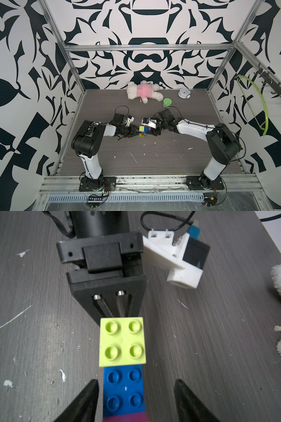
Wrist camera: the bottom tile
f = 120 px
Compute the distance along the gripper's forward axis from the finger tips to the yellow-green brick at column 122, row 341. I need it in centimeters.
about 0.6 cm
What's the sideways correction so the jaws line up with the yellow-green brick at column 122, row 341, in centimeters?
left: 1.3 cm
